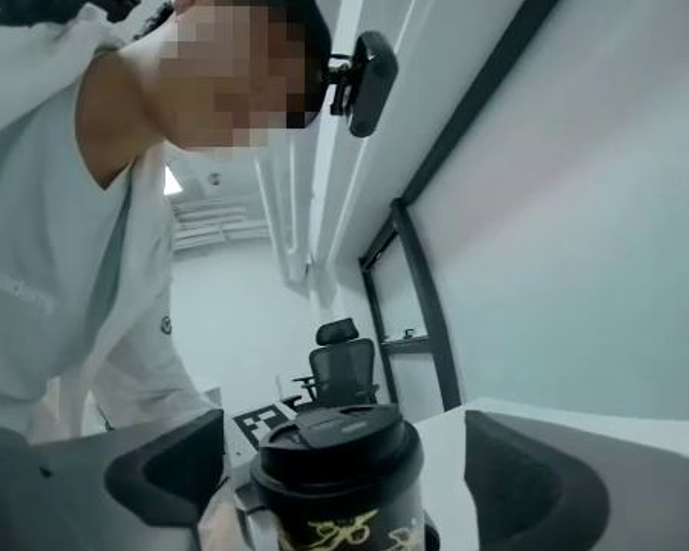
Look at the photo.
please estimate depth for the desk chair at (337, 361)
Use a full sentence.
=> From the viewpoint of this photo, the desk chair at (337, 361) is 1582 millimetres away.
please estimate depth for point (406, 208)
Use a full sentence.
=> From the viewpoint of this photo, point (406, 208) is 1412 millimetres away.
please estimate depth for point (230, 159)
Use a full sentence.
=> From the viewpoint of this photo, point (230, 159) is 2169 millimetres away.
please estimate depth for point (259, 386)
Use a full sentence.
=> From the viewpoint of this photo, point (259, 386) is 2702 millimetres away.
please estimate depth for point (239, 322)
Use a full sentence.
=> From the viewpoint of this photo, point (239, 322) is 2924 millimetres away.
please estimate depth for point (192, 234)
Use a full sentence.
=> From the viewpoint of this photo, point (192, 234) is 2698 millimetres away.
